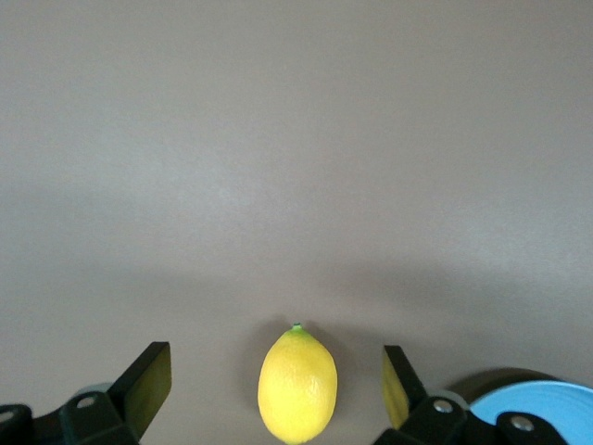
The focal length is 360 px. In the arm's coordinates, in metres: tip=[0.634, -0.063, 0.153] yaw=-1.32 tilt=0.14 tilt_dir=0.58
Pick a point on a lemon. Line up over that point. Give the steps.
Lemon: pixel (297, 389)
Going straight down, the gripper lands at: (296, 302)
Offset right in the picture ≈ 0.002 m
Offset up in the picture ≈ -0.055 m
Picture right, in the arm's axes = (cos(yaw), sin(yaw)) = (cos(-1.32), sin(-1.32)) = (0.248, -0.969)
Picture up, in the arm's axes = (-sin(yaw), cos(yaw)) = (0.969, 0.248)
Move = offset right * picture right + offset up * picture up = 0.002 * (0.248, -0.969) + (-0.055) * (0.969, 0.248) = (-0.053, -0.016) m
Goal = tip + move = (0.634, -0.063) + (-0.053, -0.016) = (0.581, -0.079) m
Length of the move = sqrt((-0.053)^2 + (-0.016)^2) = 0.055 m
Lined up before moving (within 0.02 m)? 0.055 >= 0.02, so no
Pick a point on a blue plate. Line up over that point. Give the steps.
Blue plate: pixel (562, 403)
Going straight down, the gripper lands at: (296, 302)
Offset right in the picture ≈ 0.223 m
Offset up in the picture ≈ -0.086 m
Picture right, in the arm's axes = (cos(yaw), sin(yaw)) = (cos(-1.32), sin(-1.32)) = (0.248, -0.969)
Picture up, in the arm's axes = (-sin(yaw), cos(yaw)) = (0.969, 0.248)
Move = offset right * picture right + offset up * picture up = 0.223 * (0.248, -0.969) + (-0.086) * (0.969, 0.248) = (-0.028, -0.237) m
Goal = tip + move = (0.634, -0.063) + (-0.028, -0.237) = (0.606, -0.300) m
Length of the move = sqrt((-0.028)^2 + (-0.237)^2) = 0.239 m
Lined up before moving (within 0.02 m)? 0.239 >= 0.02, so no
